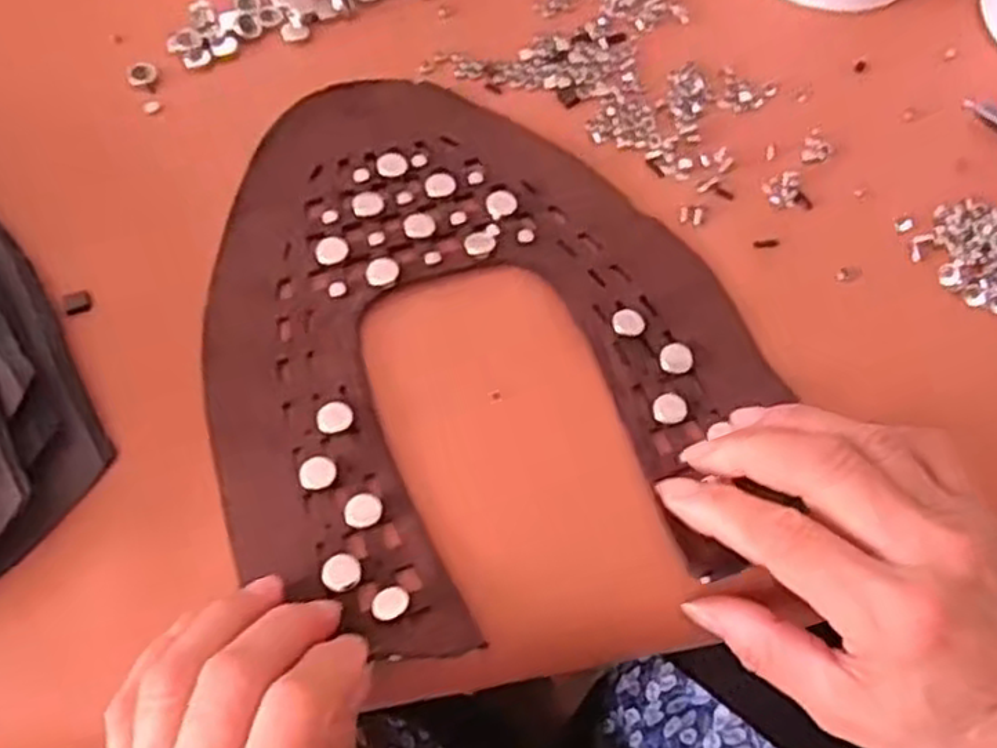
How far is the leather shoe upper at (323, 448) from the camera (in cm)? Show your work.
Opposite edges: (241, 580), (675, 232)
Actual size ~ 20.6 cm
Size in the image = sqrt((675 - 241)**2 + (580 - 232)**2) = 556 px
Focal length ~ 920 px
Depth = focal length * actual size / size in the image = 920 * 20.6 / 556 = 34.1 cm
